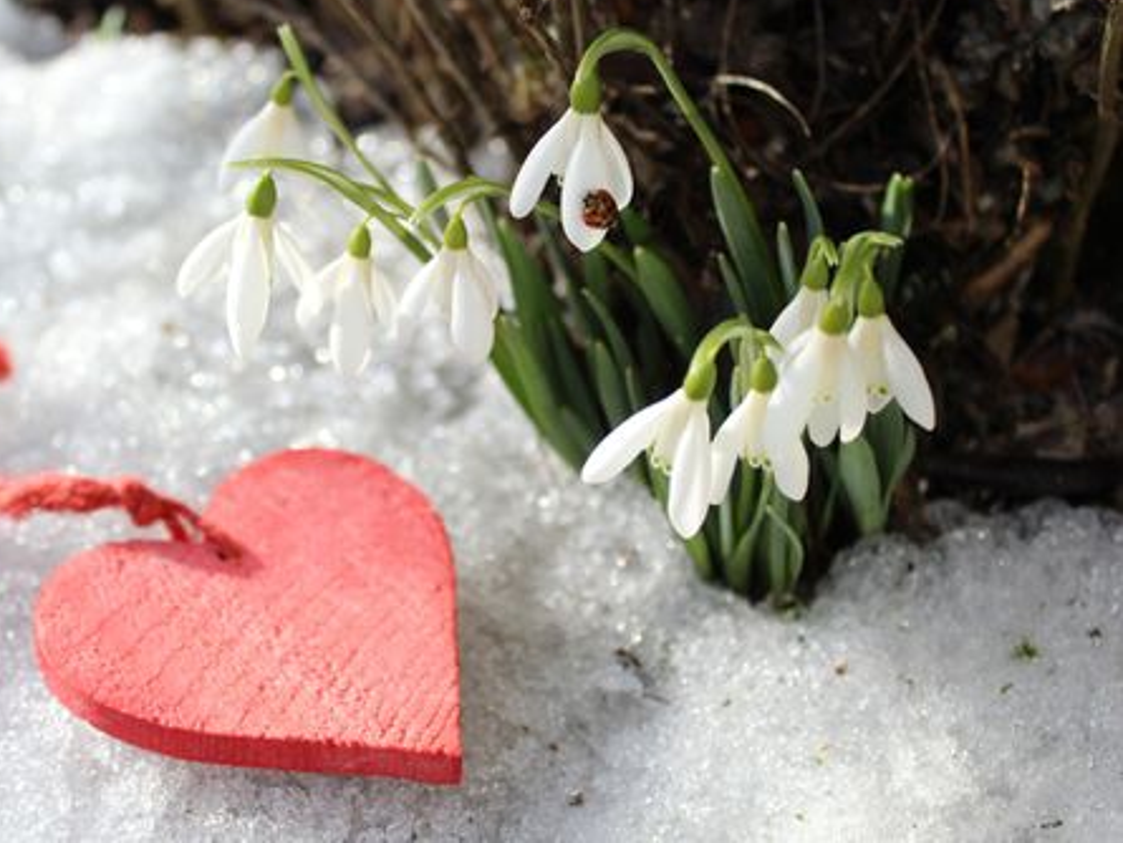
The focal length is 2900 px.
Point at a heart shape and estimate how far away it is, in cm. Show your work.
Location: (271, 627)
Opposite edges: (39, 642), (452, 617)
Apparent size = sqrt((452 - 39)^2 + (642 - 617)^2) = 414 px
True size: about 6.5 cm
Distance from the camera = focal length * true size / apparent size = 2900 * 6.5 / 414 = 45.5 cm
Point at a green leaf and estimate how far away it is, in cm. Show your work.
Location: (745, 246)
Opposite edges: (715, 167), (768, 321)
Apparent size = sqrt((768 - 715)^2 + (321 - 167)^2) = 163 px
True size: about 2.5 cm
Distance from the camera = focal length * true size / apparent size = 2900 * 2.5 / 163 = 44.5 cm
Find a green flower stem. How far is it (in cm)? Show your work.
Location: (349, 195)
Opposite edges: (233, 162), (432, 241)
Apparent size = sqrt((432 - 233)^2 + (241 - 162)^2) = 214 px
True size: about 3.2 cm
Distance from the camera = focal length * true size / apparent size = 2900 * 3.2 / 214 = 43.4 cm
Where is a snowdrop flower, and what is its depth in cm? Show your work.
Location: (246, 266)
Opposite edges: (235, 354), (266, 175)
Apparent size = sqrt((266 - 235)^2 + (354 - 175)^2) = 182 px
True size: about 2.7 cm
Distance from the camera = focal length * true size / apparent size = 2900 * 2.7 / 182 = 43.0 cm
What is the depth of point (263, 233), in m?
0.422
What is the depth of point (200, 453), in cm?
51.7
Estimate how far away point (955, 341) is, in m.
0.486
